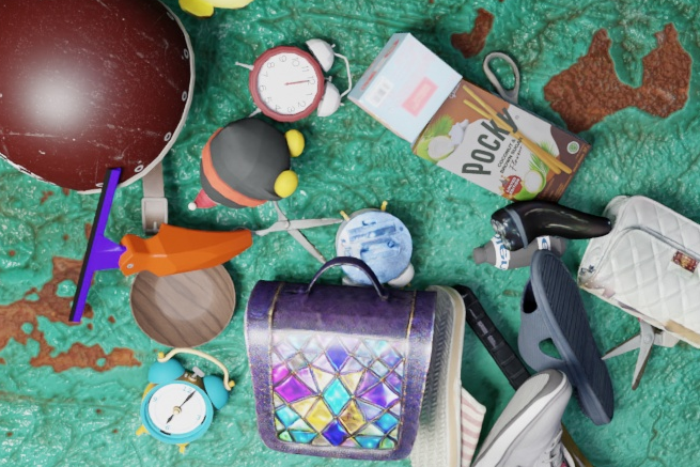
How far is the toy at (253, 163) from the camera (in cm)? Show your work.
Edge pixels: (202, 150), (302, 149)
Physical span across the line of sight ≈ 11.1 cm
Apparent span = √((302 − 202)² + (150 − 149)²) = 100 px
Focal length ≈ 980 px
Depth = focal length × physical span ÷ apparent span = 980 × 11.1 ÷ 100 = 108.8 cm
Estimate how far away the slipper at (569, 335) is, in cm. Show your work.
Edge pixels: (537, 249), (600, 425)
Physical span across the line of sight ≈ 22.8 cm
Apparent span = √((600 − 537)² + (425 − 249)²) = 187 px
Depth = focal length × physical span ÷ apparent span = 980 × 22.8 ÷ 187 = 119.5 cm
